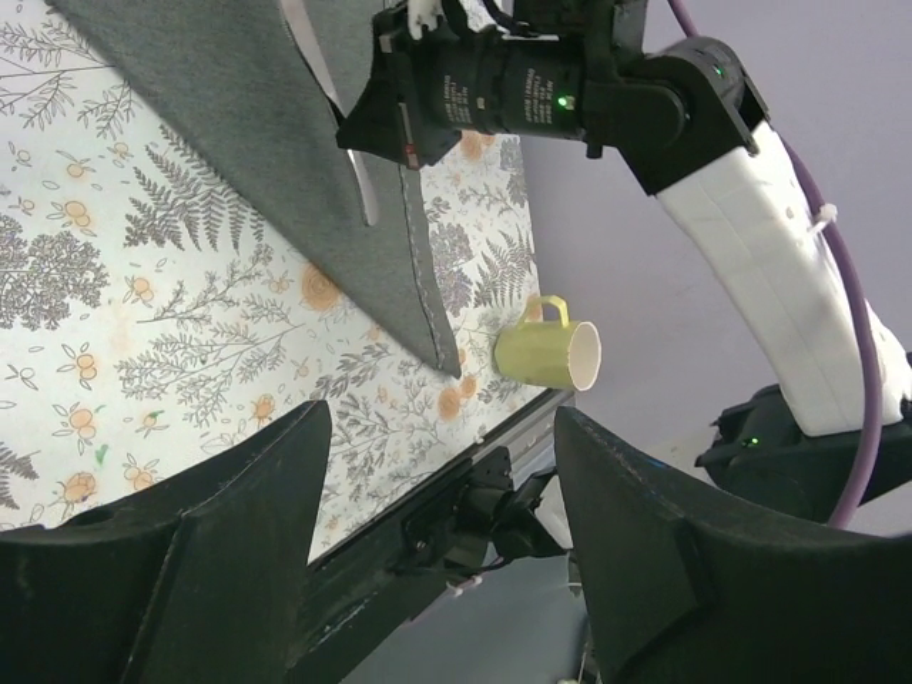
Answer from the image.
Q: Which is nearer to us in this shot, the cloth at 217,64 or the yellow-green mug at 556,355?
A. the cloth
B. the yellow-green mug
A: A. the cloth
Q: From this photo, how wide is the yellow-green mug at 556,355?
A. 17.2 cm
B. 12.0 cm
A: B. 12.0 cm
